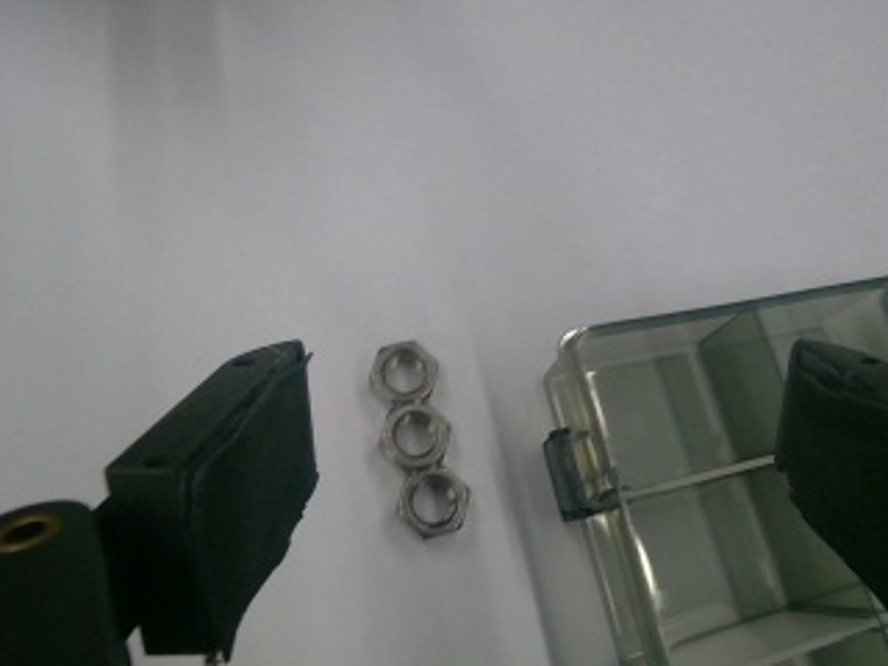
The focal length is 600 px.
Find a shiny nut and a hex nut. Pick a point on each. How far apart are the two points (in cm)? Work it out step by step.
Shiny nut: at (403, 376), depth: about 20.3 cm
Hex nut: at (414, 420), depth: about 19.8 cm
Gap in the image plane: about 1.5 cm
Depth gap = 20.3 - 19.8 = 0.5 cm
Total distance = sqrt(gap in the image plane^2 + depth gap^2) = sqrt(1.5^2 + 0.5^2) = 1.6 cm
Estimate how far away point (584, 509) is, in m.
0.170
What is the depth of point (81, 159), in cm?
20.9
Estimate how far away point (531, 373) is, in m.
0.212
